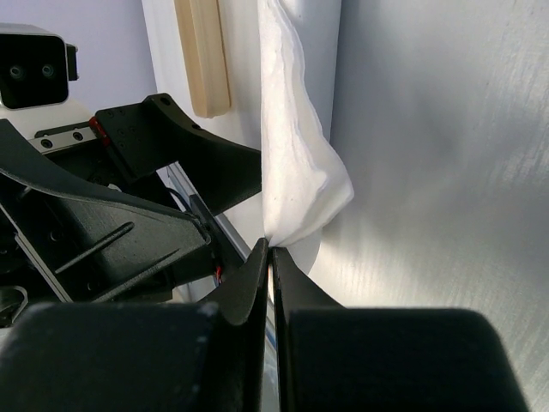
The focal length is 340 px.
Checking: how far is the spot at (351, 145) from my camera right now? about 157 millimetres
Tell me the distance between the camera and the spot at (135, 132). about 233 millimetres
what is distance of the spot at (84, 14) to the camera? about 513 millimetres
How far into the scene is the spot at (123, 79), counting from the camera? about 579 millimetres
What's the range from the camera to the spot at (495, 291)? about 110 millimetres
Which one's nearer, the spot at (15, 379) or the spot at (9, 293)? the spot at (15, 379)
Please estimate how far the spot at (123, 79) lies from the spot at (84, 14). about 105 millimetres
